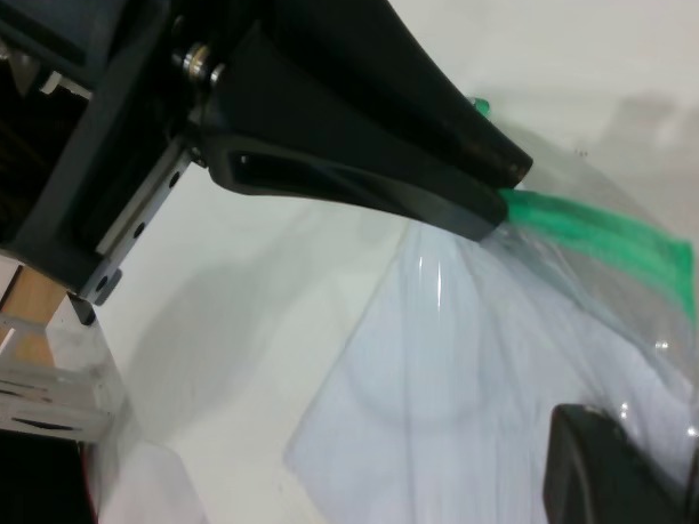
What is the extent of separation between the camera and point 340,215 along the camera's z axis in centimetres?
43.9

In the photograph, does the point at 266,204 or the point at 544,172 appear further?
the point at 266,204

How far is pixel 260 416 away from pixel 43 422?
829 millimetres

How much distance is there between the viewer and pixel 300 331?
432mm

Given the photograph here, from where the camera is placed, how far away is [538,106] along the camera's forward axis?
0.360 meters

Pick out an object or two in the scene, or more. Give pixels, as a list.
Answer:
- zipper (603, 235)

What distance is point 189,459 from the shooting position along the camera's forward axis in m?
0.472

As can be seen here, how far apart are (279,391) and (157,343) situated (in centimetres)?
15.2

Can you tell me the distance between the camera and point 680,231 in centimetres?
29.1

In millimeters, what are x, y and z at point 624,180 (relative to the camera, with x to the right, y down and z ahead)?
(123, -36, 316)

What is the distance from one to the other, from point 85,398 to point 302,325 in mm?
892

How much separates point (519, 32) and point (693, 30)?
0.308 feet

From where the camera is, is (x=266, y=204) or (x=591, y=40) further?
(x=266, y=204)

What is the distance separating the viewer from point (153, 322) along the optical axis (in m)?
0.550

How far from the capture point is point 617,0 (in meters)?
0.346

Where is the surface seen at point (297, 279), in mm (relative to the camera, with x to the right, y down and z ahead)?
(-34, 11, 449)

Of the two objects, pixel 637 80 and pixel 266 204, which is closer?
pixel 637 80

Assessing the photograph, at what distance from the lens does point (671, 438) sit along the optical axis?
0.377ft
